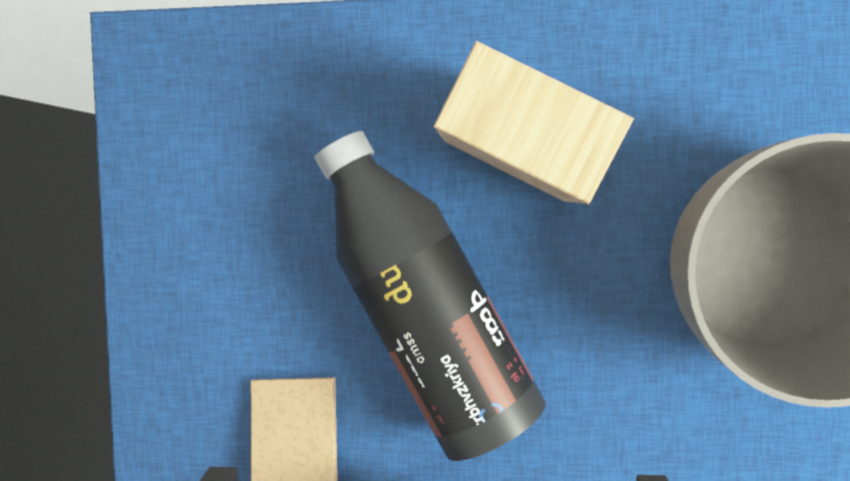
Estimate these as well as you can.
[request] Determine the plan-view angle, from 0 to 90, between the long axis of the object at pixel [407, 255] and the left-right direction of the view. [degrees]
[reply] 61°.
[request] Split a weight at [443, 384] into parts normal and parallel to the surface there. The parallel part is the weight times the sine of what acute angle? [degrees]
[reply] 15°.
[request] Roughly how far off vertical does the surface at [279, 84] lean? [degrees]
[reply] 90°.
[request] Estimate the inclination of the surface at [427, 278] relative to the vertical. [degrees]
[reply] 69°.
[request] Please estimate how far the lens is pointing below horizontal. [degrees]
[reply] 84°.
